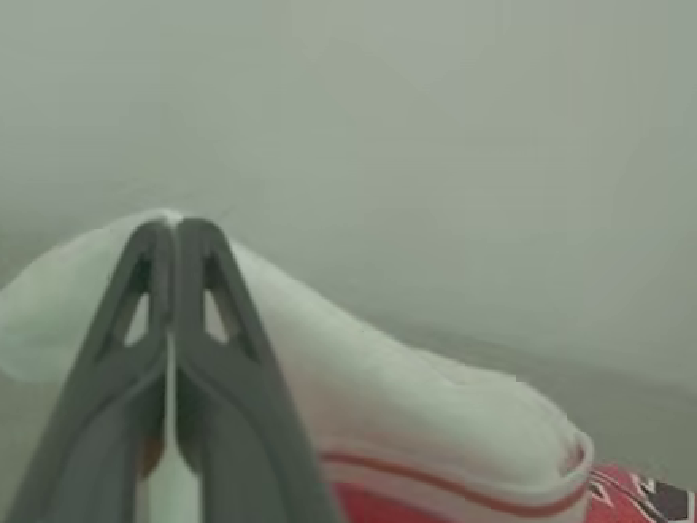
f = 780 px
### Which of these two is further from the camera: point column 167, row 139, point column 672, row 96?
point column 672, row 96

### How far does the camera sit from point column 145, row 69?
roughly 0.516 m

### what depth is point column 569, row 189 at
roughly 0.707 m

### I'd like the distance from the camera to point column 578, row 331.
roughly 0.806 m

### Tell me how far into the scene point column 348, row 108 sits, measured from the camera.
roughly 0.590 m

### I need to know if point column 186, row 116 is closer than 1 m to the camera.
yes

